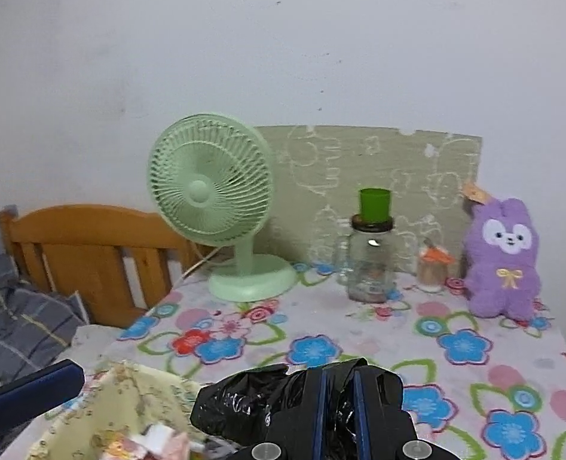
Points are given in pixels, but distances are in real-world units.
(1) How far from the spot at (410,284) is the spot at (145,191)? A rough figure will do.
Solution: Approximately 643 mm.
(2) Between the spot at (410,284) and the spot at (198,193), which is further from where the shot was taken?
Solution: The spot at (410,284).
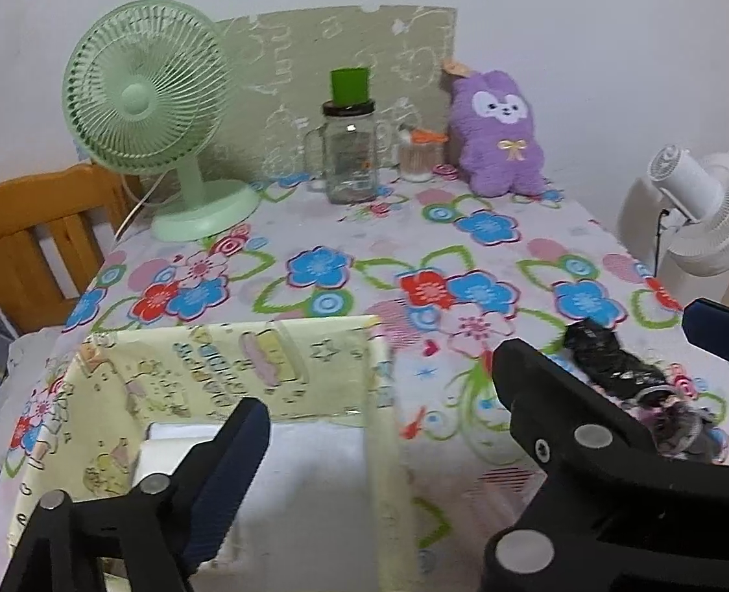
(3) How far from the spot at (498,384) is the spot at (571,283)? A rough figure will do.
Solution: Approximately 340 mm.
(4) Between the spot at (318,314) and the spot at (298,238), which is further from where the shot was taken?
Solution: The spot at (298,238).
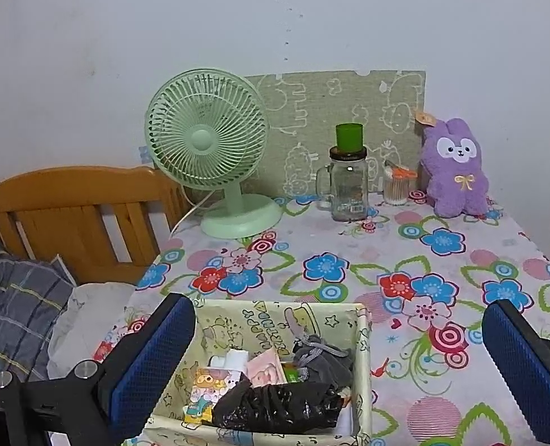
(5) How far from the spot at (176,241) is the spot at (411,264)? A rough figure will do.
Solution: Approximately 449 mm.
(6) Between the spot at (359,208) and the spot at (236,132), which is further from where the shot was taken?
Solution: The spot at (359,208).
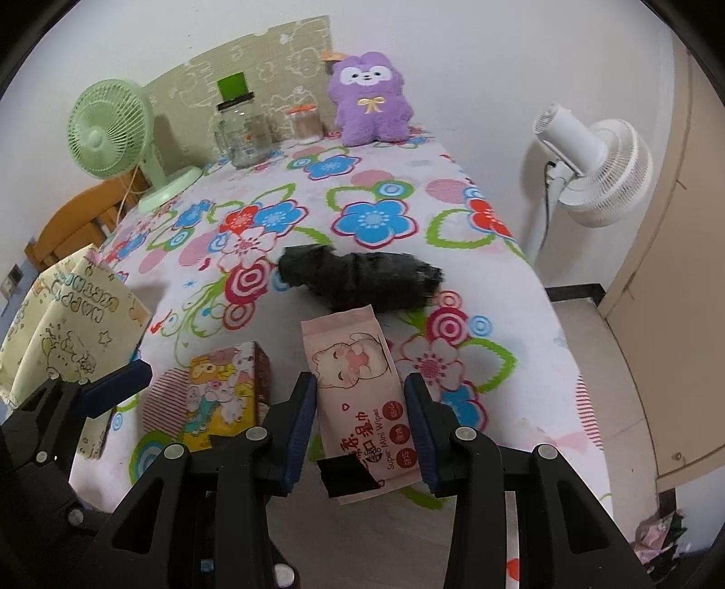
(7) How far from the spot at (585,306) is the spot at (592,369)? A rough figure will do.
Solution: Approximately 322 mm.
(8) Between the spot at (592,369) and the spot at (464,476), which is further from where the shot was taken?
Solution: The spot at (592,369).
